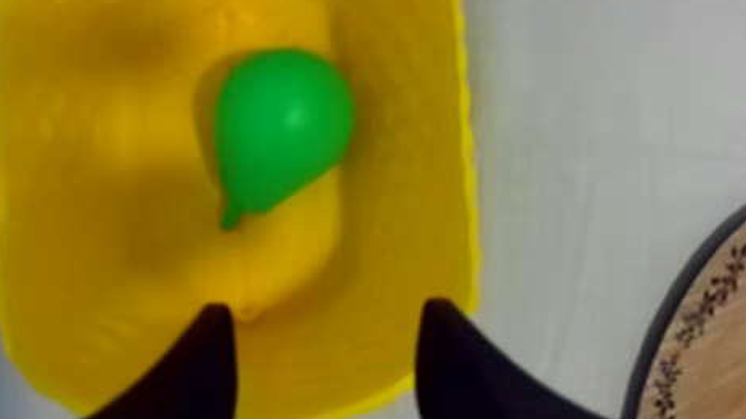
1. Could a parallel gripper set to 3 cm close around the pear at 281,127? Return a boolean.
False
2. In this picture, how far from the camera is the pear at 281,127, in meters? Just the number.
0.273
